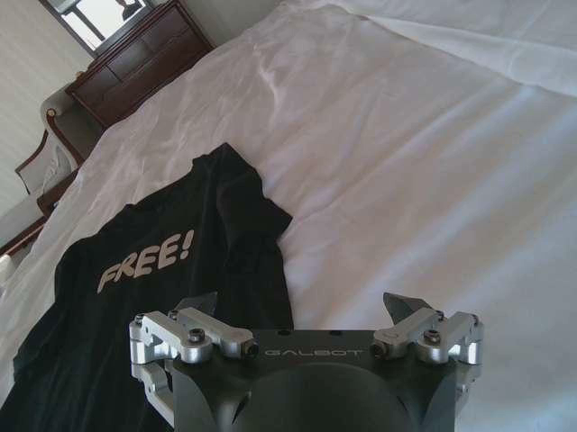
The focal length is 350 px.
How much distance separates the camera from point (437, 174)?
0.320 metres

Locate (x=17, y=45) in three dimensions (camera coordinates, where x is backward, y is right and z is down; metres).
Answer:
(-2.836, -2.164, -1.417)

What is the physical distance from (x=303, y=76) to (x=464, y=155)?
42.1 centimetres

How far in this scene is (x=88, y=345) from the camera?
1.427 ft

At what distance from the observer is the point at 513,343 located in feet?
0.649

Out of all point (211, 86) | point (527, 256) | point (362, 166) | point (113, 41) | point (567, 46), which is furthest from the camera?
point (113, 41)

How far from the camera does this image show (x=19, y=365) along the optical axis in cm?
48.2

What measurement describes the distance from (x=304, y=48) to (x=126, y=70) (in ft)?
8.003

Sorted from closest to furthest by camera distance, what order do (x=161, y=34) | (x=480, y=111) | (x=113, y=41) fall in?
(x=480, y=111), (x=161, y=34), (x=113, y=41)

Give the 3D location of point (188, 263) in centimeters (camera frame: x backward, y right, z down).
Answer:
(-46.1, -12.5, 5.8)

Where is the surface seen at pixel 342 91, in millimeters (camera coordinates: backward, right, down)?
(-524, 87, -191)

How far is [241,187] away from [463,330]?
0.373 m

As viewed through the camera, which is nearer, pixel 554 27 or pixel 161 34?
pixel 554 27

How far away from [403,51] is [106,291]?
546 millimetres

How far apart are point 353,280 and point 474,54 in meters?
0.277

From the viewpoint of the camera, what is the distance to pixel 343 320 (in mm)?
283

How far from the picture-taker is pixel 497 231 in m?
0.246

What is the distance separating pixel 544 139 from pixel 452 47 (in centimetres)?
19.7

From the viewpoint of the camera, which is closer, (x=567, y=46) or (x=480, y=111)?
(x=567, y=46)

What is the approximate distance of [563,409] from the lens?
17.0 centimetres

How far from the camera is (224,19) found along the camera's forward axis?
300.4 cm

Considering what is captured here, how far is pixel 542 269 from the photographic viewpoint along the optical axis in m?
0.212
